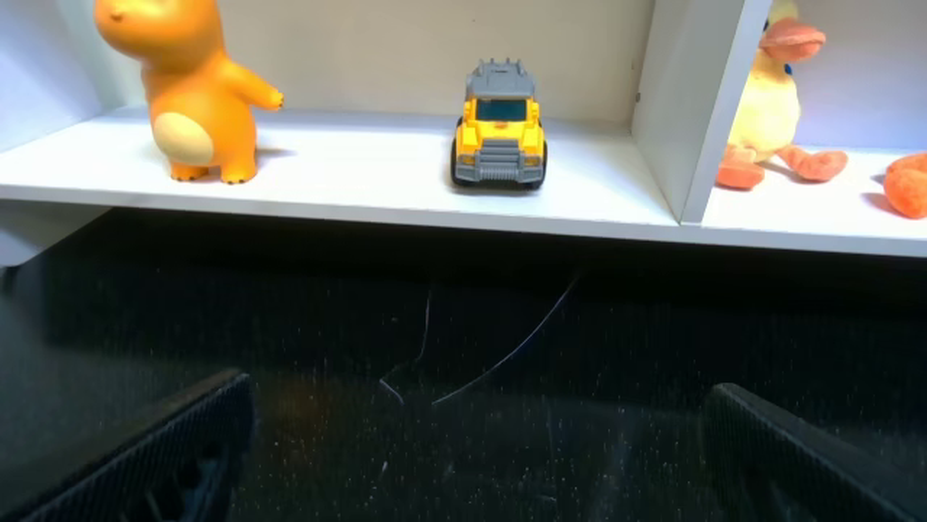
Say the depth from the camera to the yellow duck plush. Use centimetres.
29.8 centimetres.
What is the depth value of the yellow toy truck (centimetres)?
28.9 centimetres.
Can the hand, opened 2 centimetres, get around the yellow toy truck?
No.
